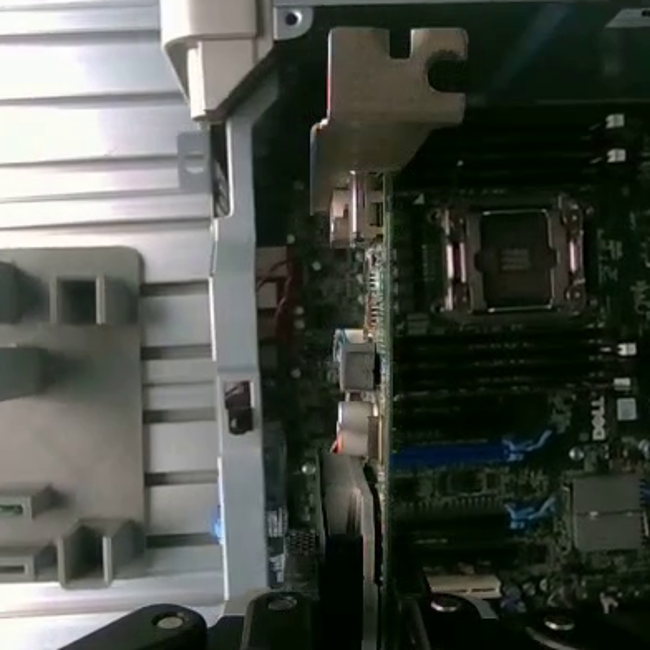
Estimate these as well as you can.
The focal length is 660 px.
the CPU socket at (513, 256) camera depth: 39.4 cm
